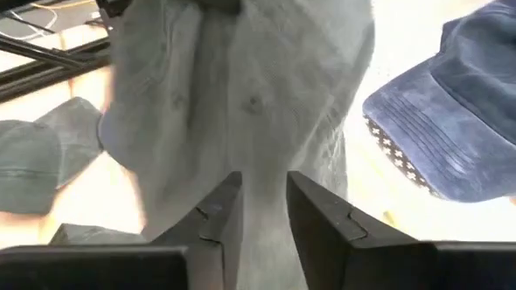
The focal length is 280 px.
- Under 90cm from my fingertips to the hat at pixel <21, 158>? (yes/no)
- yes
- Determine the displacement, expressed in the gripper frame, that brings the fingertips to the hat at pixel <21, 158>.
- left: 31.6cm, down: 11.4cm and forward: 25.4cm
